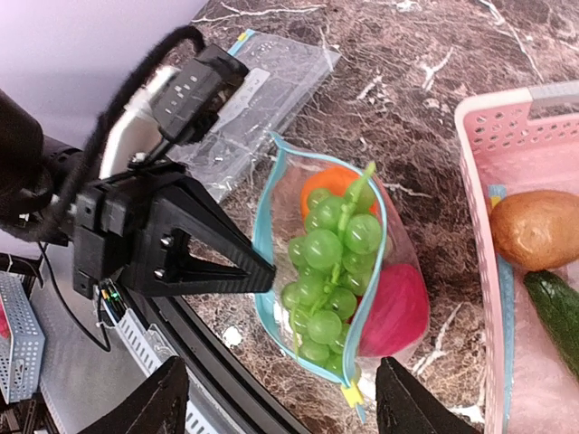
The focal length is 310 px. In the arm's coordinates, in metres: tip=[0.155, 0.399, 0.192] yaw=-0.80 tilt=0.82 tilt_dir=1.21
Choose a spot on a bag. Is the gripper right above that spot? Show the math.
Bag: at (300, 171)
Spot straight below the gripper: (336, 347)
Offset right in the image ≈ -0.013 m
Offset up in the image ≈ 0.098 m
Image right, in the arm's axes = (cos(yaw), sin(yaw)) = (cos(-0.80), sin(-0.80)) = (0.697, -0.717)
Image up, in the arm's axes = (-sin(yaw), cos(yaw)) = (0.717, 0.697)
Move = offset right × image right + offset up × image up = -0.013 × (0.697, -0.717) + 0.098 × (0.717, 0.697) = (0.061, 0.078) m
Goal = tip + move = (0.155, 0.399) + (0.061, 0.078) = (0.216, 0.477) m
Length of the move = √(0.061² + 0.078²) = 0.099 m
Lined up (within 0.02 m)? 0.099 ≥ 0.02, so no
